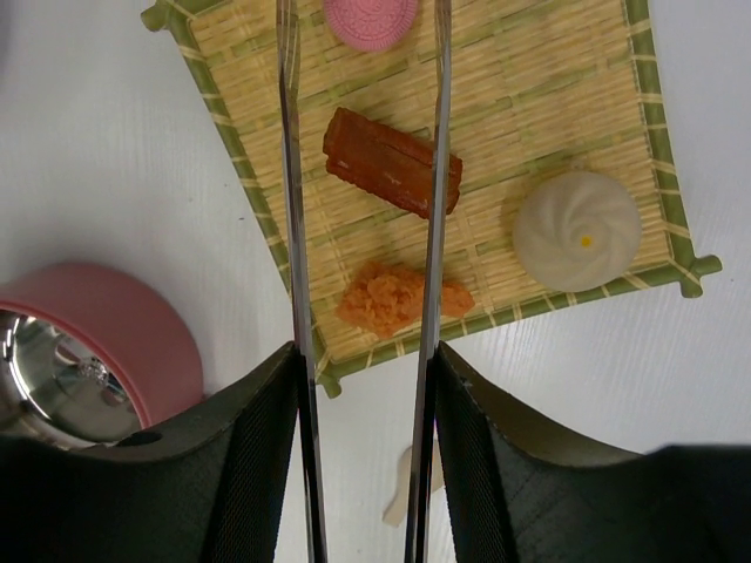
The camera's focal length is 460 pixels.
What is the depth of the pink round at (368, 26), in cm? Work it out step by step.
True size ≈ 3.9 cm
Edges: (329, 26), (411, 26)
Apparent size = 411 - 329 = 82 px
Distance from the camera = focal length * true size / apparent size = 460 * 3.9 / 82 = 21.9 cm
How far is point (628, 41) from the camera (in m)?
0.21
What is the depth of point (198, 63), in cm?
22.1
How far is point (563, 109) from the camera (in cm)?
22.7
